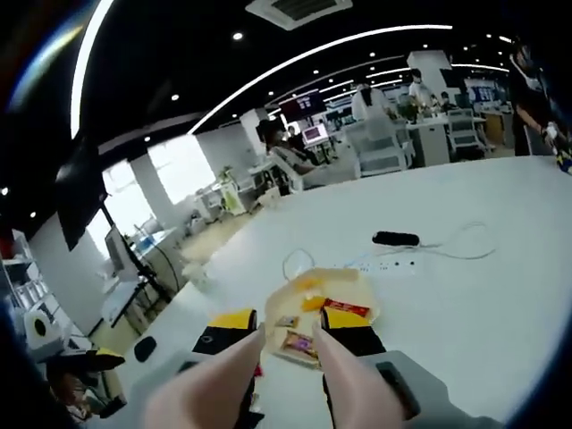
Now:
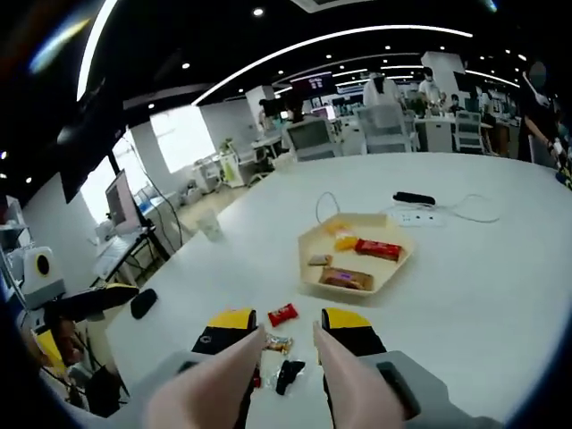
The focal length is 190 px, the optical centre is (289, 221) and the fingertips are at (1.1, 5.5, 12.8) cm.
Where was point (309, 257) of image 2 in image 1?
[278, 318]
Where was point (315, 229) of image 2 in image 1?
[284, 288]
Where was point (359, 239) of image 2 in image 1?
[327, 298]
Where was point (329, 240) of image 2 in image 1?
[298, 299]
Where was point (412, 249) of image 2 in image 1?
[379, 311]
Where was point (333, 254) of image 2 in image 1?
[301, 314]
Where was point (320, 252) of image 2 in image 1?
[288, 312]
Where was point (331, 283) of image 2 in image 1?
[290, 349]
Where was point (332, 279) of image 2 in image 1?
[291, 345]
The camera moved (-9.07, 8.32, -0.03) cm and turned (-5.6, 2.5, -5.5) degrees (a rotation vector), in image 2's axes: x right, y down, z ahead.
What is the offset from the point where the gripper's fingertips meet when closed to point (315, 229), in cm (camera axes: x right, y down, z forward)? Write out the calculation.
In image 1: (284, 288)
Lens distortion: small
Without the rotation = (284, 288) rotated by (5.6, -2.5, 5.5) degrees = (271, 267)
Shift in x = 271 − 315 = -44 px
Pixels from centre = 271 − 289 = -18 px
Depth = (focal length × move right − pixels from centre × move ahead) / shift = (190 × (-9.07) − (-18) × (-0.03)) / (-44) = (-1723.3 − 0.54) / (-44) = -1723.84 / (-44) = 39.2 cm
Right of the camera = (x − centre x) × depth / focal length = (315 − 289) × 39.2 / 190 = 5.4 cm
Down from the camera = (y − centre y) × depth / focal length = (229 − 221) × 39.2 / 190 = 1.7 cm
Offset = (right, down, depth) − fingertips = (5.4, 1.7, 39.2) − (1.1, 5.5, 12.8) = (4.3, -3.8, 26.4) cm
Would closing now pinch that exact spot? no
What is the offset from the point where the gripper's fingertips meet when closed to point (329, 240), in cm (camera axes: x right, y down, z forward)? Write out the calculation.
In image 1: (298, 299)
Lens distortion: small
Without the rotation = (298, 299) rotated by (5.6, -2.5, 5.5) degrees = (283, 278)
Shift in x = 283 − 329 = -46 px
Pixels from centre = 283 − 289 = -6 px
Depth = (focal length × move right − pixels from centre × move ahead) / shift = (190 × (-9.07) − (-6) × (-0.03)) / (-46) = (-1723.3 − 0.18) / (-46) = -1723.48 / (-46) = 37.5 cm
Right of the camera ≈ 8.1 cm
Down from the camera ≈ 3.9 cm
Offset = (right, down, depth) − fingertips = (8.1, 3.9, 37.5) − (1.1, 5.5, 12.8) = (7.0, -1.6, 24.7) cm
Would closing now pinch that exact spot? no
